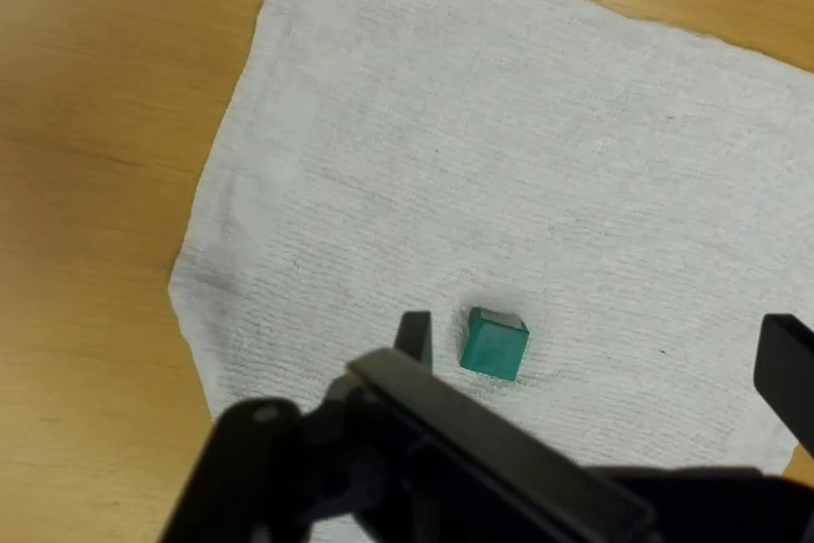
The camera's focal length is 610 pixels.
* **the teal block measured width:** 3.6 centimeters.
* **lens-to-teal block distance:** 36.2 centimeters.
